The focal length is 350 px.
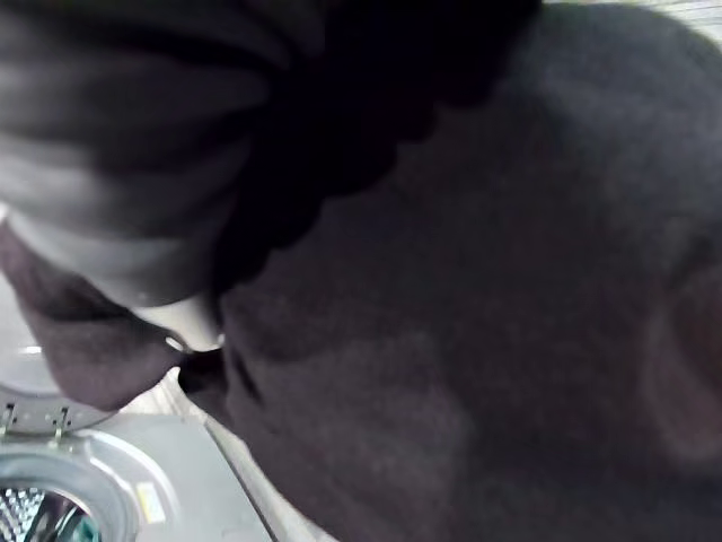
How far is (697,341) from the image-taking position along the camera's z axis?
0.089m

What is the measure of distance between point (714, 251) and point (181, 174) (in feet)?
0.423

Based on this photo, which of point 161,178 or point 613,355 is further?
point 613,355

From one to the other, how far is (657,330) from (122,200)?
12.9 centimetres

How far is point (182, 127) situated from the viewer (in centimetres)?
6.2

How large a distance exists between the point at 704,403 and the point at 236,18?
0.133 m

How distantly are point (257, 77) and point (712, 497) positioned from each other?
138 mm

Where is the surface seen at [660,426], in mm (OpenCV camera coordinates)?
(79, 35, 90)

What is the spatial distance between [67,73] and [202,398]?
96 millimetres

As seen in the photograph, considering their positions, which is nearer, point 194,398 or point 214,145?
point 214,145

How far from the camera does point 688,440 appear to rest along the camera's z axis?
0.089 metres

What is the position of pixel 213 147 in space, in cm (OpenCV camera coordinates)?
(-2.7, -2.8, 6.9)

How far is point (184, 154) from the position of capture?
0.066 metres

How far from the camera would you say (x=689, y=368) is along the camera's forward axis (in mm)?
92

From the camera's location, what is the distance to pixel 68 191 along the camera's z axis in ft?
0.205

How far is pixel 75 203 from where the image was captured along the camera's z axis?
2.54 inches

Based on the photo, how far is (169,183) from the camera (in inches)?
2.70

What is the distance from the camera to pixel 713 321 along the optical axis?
0.085 metres

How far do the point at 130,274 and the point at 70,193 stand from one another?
0.022 m

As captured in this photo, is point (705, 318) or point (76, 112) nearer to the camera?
point (76, 112)

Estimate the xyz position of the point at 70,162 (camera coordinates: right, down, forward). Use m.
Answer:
(-0.047, -0.022, 0.059)
